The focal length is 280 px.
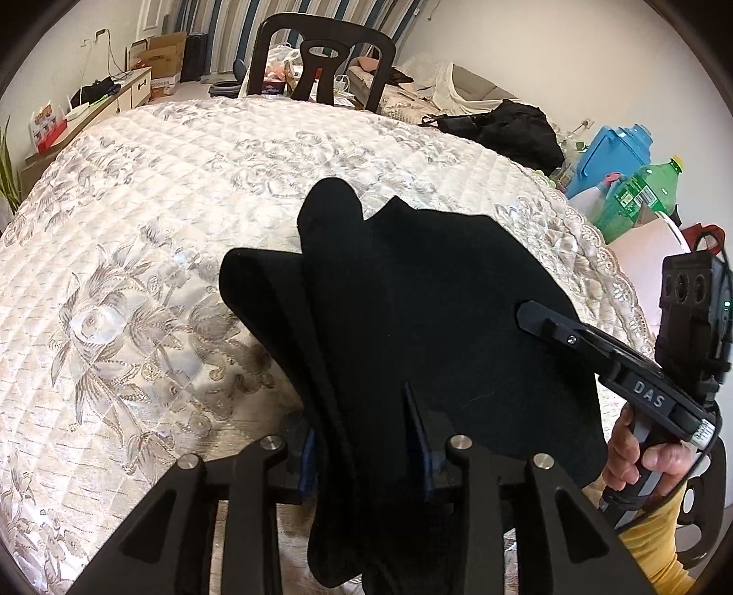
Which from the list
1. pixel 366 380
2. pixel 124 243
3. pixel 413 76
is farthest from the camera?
pixel 413 76

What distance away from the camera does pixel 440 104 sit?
190.9 centimetres

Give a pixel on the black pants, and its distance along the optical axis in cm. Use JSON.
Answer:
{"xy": [439, 330], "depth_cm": 16.8}

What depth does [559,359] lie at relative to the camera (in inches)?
7.05

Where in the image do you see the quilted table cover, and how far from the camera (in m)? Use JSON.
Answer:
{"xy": [160, 228], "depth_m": 0.156}

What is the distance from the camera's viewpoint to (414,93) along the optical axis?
2.102 meters

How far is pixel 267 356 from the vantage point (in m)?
0.142

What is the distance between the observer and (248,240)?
175mm

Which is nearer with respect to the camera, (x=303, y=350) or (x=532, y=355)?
(x=303, y=350)

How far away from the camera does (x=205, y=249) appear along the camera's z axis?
161 millimetres

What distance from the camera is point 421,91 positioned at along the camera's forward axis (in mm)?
2120

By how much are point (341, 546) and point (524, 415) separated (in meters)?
0.140

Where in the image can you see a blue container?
(614, 160)

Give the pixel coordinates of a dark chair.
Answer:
[320,60]

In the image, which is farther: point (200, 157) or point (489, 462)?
point (200, 157)

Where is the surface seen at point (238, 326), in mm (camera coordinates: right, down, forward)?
(-68, 7, 144)

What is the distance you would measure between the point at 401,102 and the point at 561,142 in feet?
5.314

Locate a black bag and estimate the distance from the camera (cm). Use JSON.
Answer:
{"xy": [512, 128], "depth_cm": 94.8}

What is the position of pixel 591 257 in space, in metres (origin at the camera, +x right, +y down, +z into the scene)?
(0.322, -0.078, 0.290)

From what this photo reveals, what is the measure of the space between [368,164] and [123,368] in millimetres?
291

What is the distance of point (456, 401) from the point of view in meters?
0.148

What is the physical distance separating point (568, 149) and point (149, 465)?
1048mm
